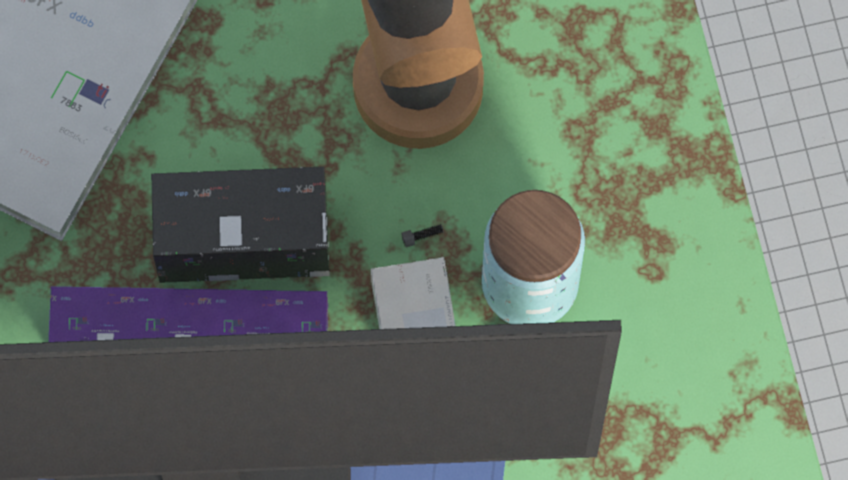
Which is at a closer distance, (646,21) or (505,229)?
(505,229)

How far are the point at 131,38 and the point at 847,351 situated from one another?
3.833 feet

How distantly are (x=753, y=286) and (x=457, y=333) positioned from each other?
537mm

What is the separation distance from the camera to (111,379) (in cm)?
255.9

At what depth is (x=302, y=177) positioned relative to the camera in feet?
9.600

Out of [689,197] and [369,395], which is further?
[689,197]

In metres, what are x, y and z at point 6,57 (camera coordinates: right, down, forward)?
(-0.318, -0.139, 3.006)

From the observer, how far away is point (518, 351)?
253.3 cm

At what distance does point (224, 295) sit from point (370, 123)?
17.9 centimetres

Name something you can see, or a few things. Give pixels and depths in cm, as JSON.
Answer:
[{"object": "jar", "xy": [532, 257], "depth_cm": 284.7}]

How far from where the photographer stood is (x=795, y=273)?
3.969 metres

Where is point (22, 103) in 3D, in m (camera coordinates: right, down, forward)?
(-0.305, -0.104, 2.996)

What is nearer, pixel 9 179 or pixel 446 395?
pixel 446 395

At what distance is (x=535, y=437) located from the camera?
2768mm

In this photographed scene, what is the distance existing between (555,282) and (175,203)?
0.955ft

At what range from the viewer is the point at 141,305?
2.936 meters

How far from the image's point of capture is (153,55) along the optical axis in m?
3.007

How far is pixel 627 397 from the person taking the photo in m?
2.957
